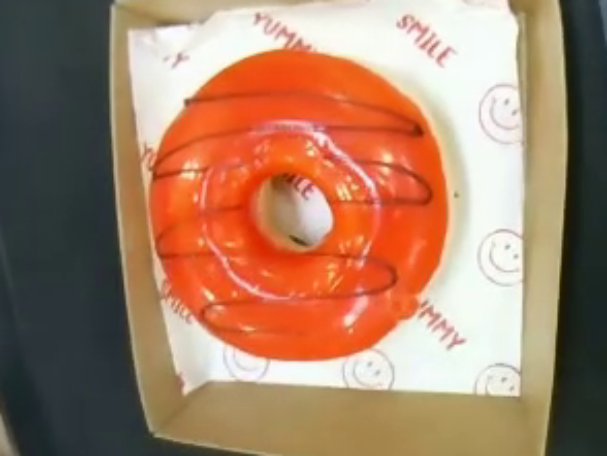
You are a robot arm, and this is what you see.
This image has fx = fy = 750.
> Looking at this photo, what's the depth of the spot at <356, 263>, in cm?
21.0 cm
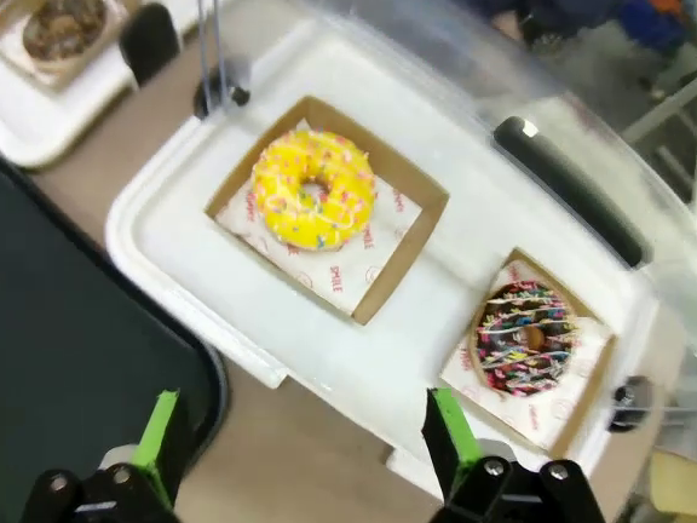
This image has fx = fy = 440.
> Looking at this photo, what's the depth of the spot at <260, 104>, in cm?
35.3 cm
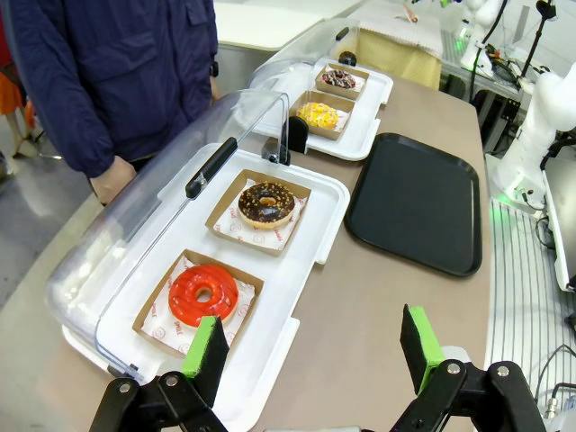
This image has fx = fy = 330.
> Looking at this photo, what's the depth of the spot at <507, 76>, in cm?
128.8 cm
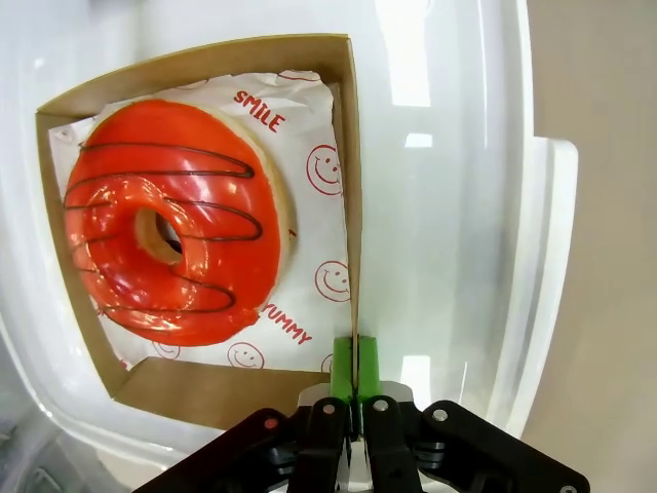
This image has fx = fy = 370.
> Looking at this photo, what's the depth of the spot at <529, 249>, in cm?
11.0 cm
